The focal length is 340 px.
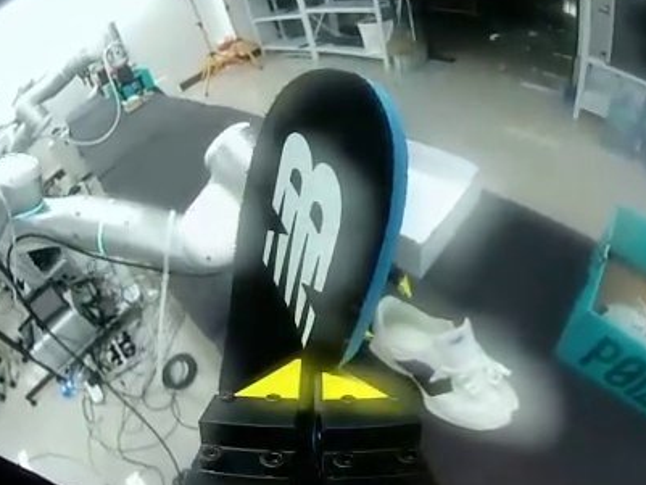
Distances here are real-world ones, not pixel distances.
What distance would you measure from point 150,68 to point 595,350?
496.2 cm

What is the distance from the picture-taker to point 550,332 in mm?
513

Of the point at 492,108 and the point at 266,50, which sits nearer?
the point at 492,108

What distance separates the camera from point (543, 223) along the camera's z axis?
67.7 cm

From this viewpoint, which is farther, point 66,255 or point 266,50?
point 266,50

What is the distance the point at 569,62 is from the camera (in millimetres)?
2744

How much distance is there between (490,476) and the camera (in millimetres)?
387

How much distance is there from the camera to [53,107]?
9.545 ft

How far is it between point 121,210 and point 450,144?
220.3cm

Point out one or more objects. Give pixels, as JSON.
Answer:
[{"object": "black insole", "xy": [305, 219]}]

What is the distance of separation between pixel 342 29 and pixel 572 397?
462.4cm

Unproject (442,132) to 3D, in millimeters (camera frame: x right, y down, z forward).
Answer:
(882, -805, 2315)

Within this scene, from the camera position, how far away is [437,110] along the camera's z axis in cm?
254.2

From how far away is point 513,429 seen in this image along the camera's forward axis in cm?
42.6

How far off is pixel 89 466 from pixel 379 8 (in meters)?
4.310

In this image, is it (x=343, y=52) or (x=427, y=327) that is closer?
(x=427, y=327)

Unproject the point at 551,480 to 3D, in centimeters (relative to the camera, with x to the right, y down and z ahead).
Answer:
(36.4, 37.7, 34.4)

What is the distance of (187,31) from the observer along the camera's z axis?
3.742 metres
